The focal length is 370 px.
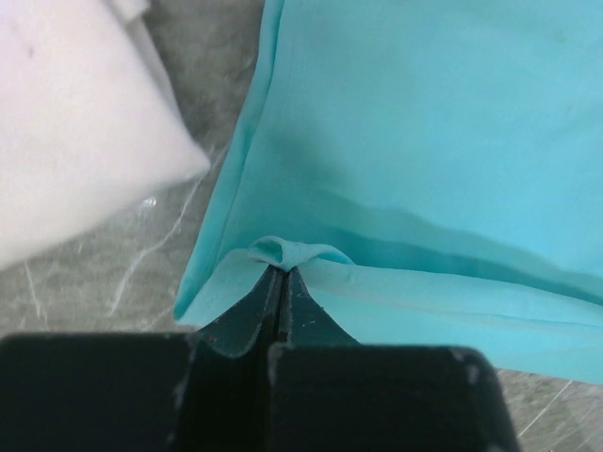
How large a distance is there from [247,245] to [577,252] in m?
0.241

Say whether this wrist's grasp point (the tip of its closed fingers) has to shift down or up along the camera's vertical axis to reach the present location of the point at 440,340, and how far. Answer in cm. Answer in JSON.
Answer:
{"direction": "down", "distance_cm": 6.0}

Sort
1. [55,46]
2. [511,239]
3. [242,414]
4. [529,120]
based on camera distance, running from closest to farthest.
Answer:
[242,414] < [55,46] < [529,120] < [511,239]

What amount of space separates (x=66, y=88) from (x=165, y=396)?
0.121m

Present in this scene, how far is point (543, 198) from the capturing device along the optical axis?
9.55 inches

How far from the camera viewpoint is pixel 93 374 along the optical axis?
0.032 metres

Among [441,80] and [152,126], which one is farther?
[441,80]

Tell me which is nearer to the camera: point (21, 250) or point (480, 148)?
point (21, 250)

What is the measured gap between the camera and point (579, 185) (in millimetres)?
244

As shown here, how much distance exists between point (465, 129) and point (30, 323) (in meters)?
0.260

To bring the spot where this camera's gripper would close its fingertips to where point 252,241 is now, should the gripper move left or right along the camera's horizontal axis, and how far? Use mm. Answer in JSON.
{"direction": "left", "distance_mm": 20}

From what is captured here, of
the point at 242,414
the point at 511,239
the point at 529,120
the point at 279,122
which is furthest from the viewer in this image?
the point at 511,239

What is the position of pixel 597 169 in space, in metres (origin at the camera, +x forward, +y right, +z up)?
(0.241, 0.197, 0.039)

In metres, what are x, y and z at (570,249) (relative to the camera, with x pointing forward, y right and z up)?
(0.266, 0.197, -0.015)

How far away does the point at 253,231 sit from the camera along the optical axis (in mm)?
202

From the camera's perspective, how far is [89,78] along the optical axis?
117 millimetres

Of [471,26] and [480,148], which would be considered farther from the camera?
[480,148]

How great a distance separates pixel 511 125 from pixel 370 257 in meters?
0.113

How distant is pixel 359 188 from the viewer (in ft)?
0.683

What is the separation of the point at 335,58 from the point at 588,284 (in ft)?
0.873

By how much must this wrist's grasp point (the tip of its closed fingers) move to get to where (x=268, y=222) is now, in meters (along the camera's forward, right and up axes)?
(0.053, -0.011, 0.021)

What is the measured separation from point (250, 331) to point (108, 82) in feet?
0.312

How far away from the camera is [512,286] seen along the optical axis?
264mm

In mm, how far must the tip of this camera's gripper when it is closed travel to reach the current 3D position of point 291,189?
63

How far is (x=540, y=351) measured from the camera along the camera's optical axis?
29.1cm

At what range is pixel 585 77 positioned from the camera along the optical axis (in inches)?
8.33

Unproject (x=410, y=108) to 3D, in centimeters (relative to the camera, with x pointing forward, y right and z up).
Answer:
(19.5, 5.9, 6.4)
